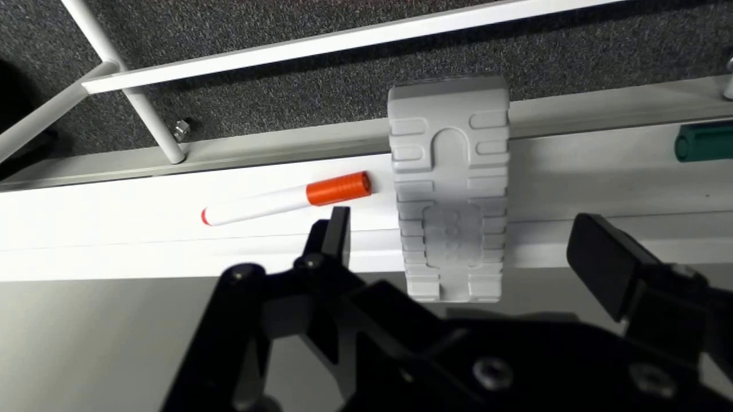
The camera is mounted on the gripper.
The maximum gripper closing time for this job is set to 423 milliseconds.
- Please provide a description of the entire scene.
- A narrow white ledge runs across the view, carrying a marker, a pale grey block with a moulded pattern, and a green object at the right edge. Behind the ledge are white metal bars and a dark, speckled surface. The black fingers of a gripper occupy the lower part of the view.
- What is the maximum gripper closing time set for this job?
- The maximum gripper closing time is 423 milliseconds.
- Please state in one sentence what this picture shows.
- The picture shows a robotic gripper positioned above a white ledge that holds a whiteboard eraser-like object and markers.
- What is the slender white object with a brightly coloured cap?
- A marker pen.
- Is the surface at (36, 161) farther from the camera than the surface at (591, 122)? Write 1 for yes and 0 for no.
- 1
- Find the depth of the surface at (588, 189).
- roughly 265 millimetres
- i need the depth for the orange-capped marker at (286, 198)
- roughly 287 millimetres
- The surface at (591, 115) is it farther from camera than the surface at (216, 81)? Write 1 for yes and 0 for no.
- 0
